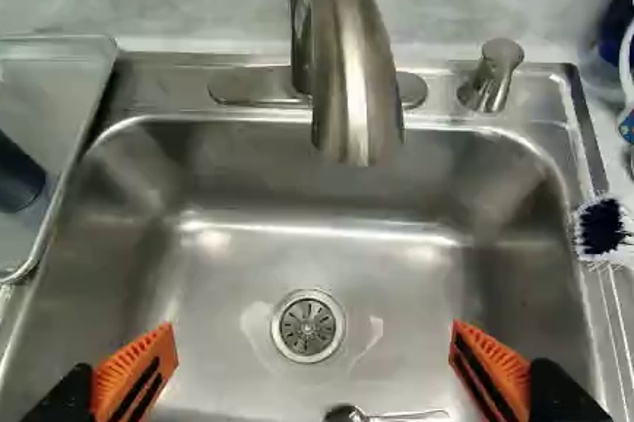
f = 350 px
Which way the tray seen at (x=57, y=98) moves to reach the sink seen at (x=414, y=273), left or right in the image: right.
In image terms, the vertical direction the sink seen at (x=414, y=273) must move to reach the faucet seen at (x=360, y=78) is up.
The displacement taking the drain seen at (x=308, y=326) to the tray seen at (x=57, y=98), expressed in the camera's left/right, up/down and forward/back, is 32 cm to the left, 31 cm up and 12 cm back.
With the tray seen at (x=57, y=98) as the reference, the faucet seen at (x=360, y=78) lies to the right in the picture.
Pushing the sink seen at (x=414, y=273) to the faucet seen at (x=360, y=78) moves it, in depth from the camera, closer
